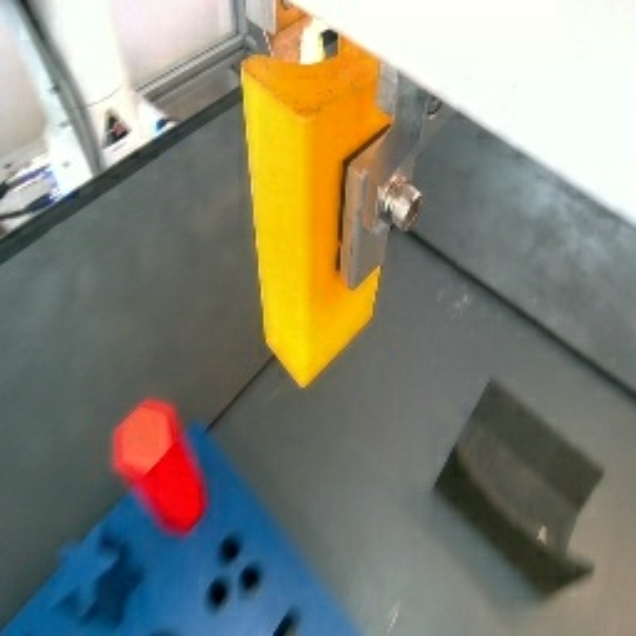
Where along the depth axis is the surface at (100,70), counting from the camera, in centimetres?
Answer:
46.7 centimetres
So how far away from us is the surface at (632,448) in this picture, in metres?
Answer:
0.421 metres
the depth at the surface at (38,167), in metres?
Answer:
0.615 metres
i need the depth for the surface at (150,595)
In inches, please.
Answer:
12.3 inches
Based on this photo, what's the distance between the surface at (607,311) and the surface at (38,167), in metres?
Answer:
0.822 metres
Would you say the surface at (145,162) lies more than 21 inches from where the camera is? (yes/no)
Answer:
no
